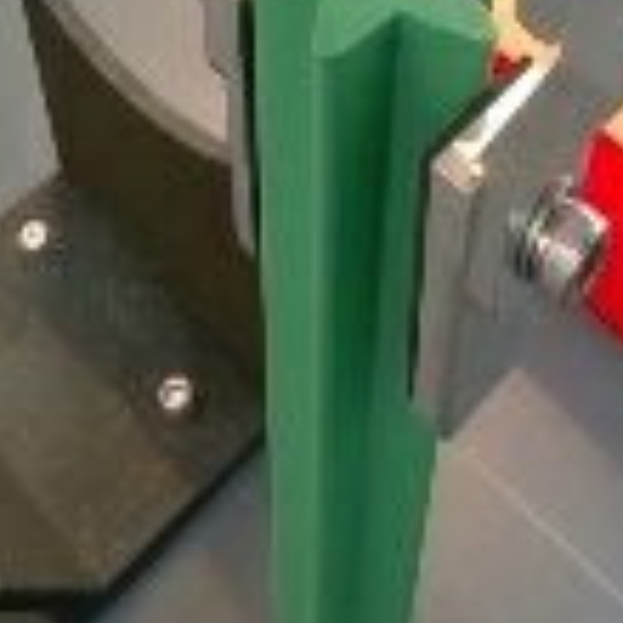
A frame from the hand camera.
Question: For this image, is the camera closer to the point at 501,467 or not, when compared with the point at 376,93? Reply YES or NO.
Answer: NO

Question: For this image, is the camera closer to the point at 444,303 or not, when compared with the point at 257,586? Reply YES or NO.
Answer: YES

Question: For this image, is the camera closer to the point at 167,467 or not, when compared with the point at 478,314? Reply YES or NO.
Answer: NO

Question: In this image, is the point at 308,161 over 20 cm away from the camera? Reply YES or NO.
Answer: NO

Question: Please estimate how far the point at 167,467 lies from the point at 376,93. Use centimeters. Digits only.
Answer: 15.1

